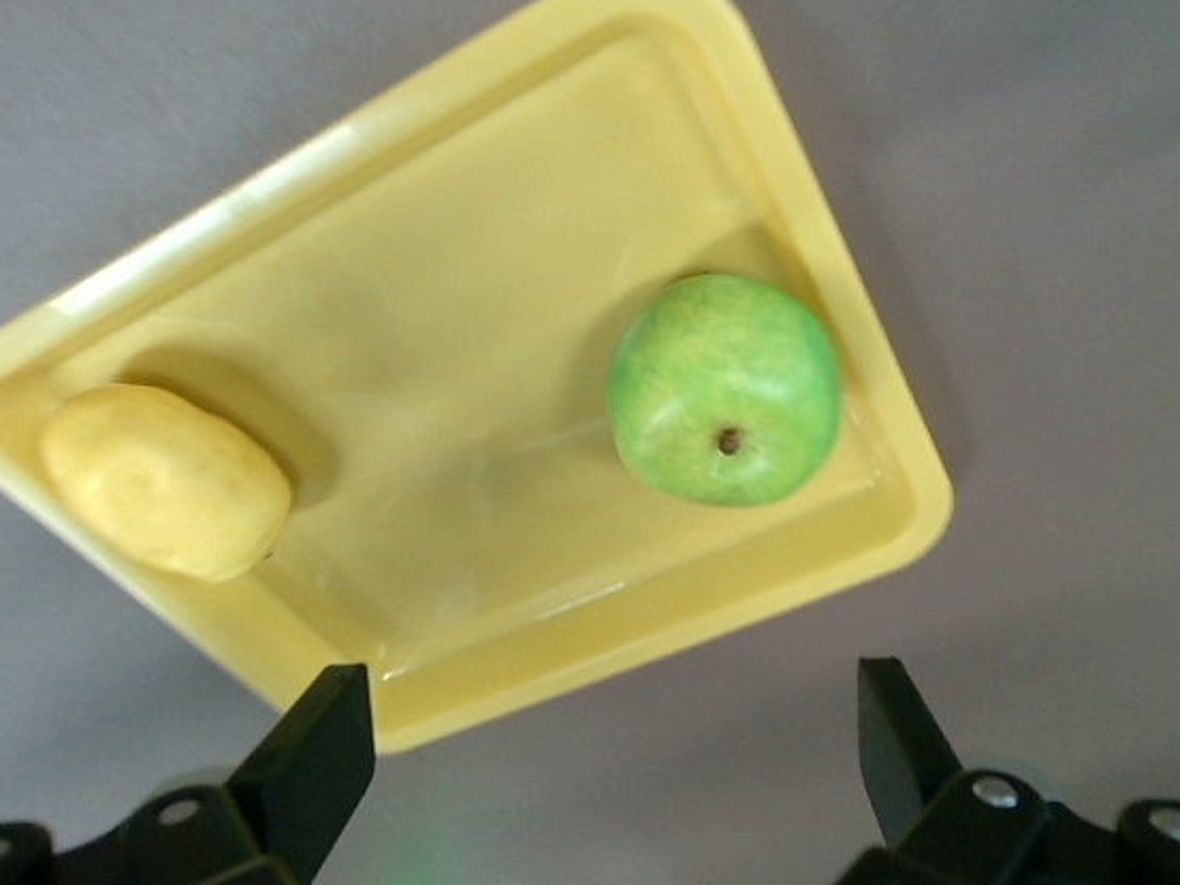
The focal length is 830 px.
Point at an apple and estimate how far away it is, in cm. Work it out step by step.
Location: (724, 382)
Endpoints: (609, 389), (839, 389)
Size in pixels = 839 - 609 = 230 px
Real size ≈ 7.6 cm
Depth = focal length * real size / size in pixels = 830 * 7.6 / 230 = 27.4 cm
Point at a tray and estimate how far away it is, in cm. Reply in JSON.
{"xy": [406, 303], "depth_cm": 31.7}
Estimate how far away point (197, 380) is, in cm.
33.1
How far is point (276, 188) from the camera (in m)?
0.267
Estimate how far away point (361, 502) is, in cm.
36.8
